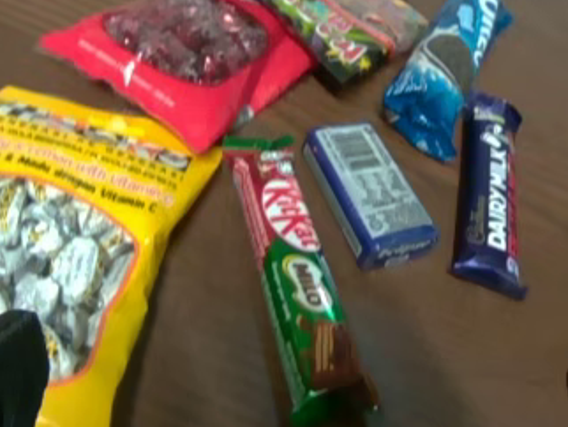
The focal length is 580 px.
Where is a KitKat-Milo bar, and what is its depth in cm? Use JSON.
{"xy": [328, 383], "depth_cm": 21.3}
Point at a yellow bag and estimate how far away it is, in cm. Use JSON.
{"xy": [82, 180], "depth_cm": 23.7}
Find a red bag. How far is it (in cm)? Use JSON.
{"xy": [180, 48], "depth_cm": 30.1}
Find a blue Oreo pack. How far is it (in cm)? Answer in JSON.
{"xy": [424, 101], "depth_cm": 32.1}
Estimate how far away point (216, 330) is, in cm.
23.4
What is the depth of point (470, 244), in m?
0.285
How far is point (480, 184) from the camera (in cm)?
31.6
